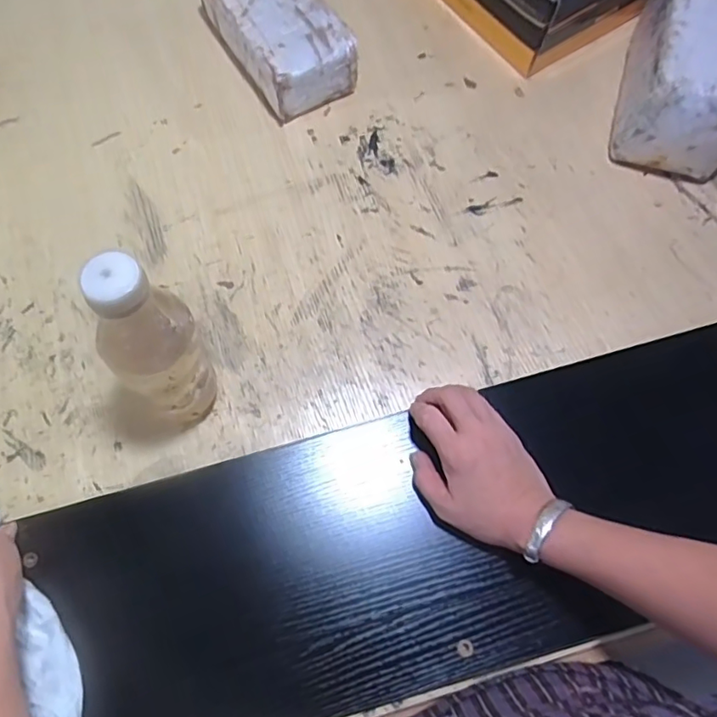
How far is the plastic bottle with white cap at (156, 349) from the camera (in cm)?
43.6
